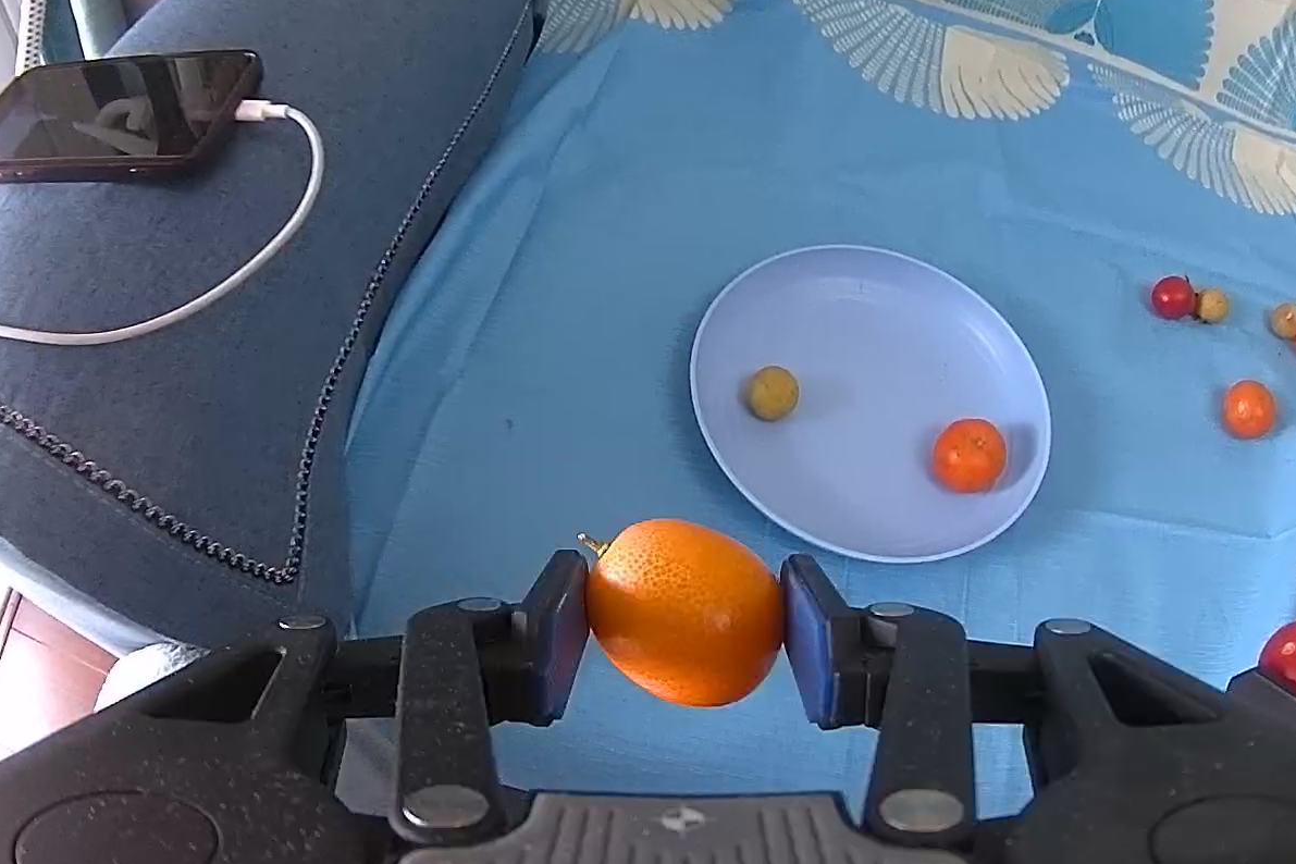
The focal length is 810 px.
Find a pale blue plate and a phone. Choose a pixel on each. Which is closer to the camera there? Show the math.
Pale blue plate: pixel (889, 348), depth ~ 44.6 cm
Phone: pixel (115, 118), depth ~ 27.2 cm
Comparison: 27.2 < 44.6
Closer to the camera: phone
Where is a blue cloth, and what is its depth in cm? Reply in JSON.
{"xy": [521, 417], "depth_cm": 40.7}
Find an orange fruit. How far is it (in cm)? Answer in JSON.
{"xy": [684, 608], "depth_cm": 12.4}
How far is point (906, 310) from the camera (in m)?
0.459
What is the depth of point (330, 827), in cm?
5.4
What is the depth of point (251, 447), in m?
0.292
